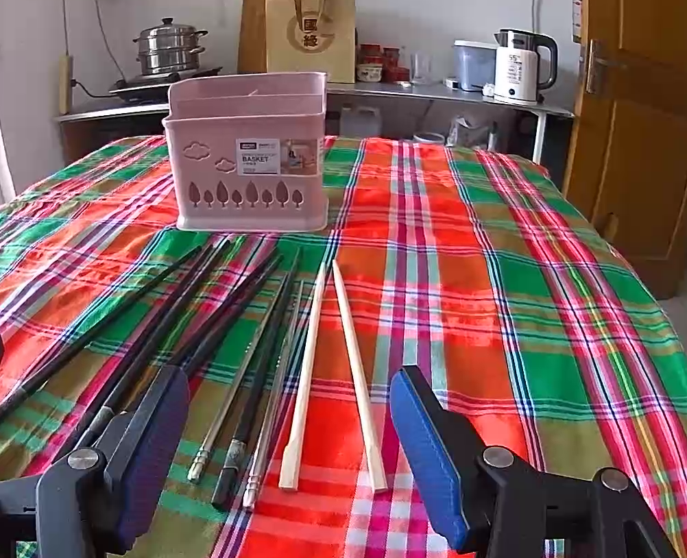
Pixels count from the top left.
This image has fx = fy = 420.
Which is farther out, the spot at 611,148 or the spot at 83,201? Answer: The spot at 611,148.
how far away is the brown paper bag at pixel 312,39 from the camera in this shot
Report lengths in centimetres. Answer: The depth is 128.6 cm.
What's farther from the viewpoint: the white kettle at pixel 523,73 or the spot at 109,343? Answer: The white kettle at pixel 523,73 lies farther out.
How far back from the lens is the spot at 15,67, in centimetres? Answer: The spot at 15,67 sits about 99.1 cm away.
